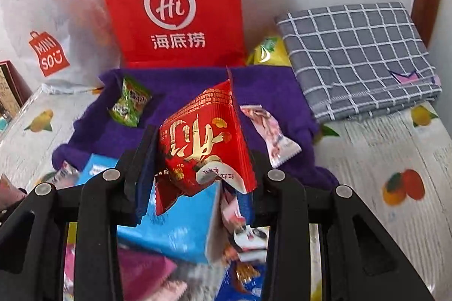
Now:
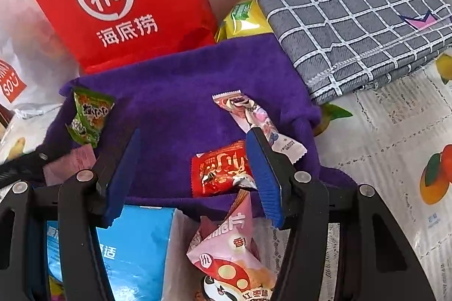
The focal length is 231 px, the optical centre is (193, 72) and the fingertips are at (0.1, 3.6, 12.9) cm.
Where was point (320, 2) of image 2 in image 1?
[329, 50]
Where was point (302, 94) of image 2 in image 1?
[307, 113]
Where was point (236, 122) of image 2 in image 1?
[254, 126]
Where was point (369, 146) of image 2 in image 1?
[348, 158]
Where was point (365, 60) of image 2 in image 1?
[355, 98]
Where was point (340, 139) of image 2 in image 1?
[328, 150]
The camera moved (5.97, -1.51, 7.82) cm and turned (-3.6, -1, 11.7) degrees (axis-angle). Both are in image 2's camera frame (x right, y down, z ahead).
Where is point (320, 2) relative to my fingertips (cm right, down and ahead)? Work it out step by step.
In image 1: (329, 50)
Lens distortion: too large to triangulate
Depth by eye ≈ 26.9 cm
Right of the camera ≈ 17.2 cm
Down from the camera ≈ -9.6 cm
From the fingertips = (right, down, depth) − fingertips = (17.2, -9.6, 26.9) − (0.1, 3.6, 12.9) = (17.1, -13.2, 14.0) cm
Between the fingers? no
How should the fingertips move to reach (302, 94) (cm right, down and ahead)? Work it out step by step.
In image 1: (307, 113)
Lens distortion: too large to triangulate
Depth by eye ≈ 20.0 cm
Right of the camera ≈ 10.3 cm
Down from the camera ≈ 2.0 cm
From the fingertips = (right, down, depth) − fingertips = (10.3, 2.0, 20.0) − (0.1, 3.6, 12.9) = (10.2, -1.6, 7.1) cm
Between the fingers? no
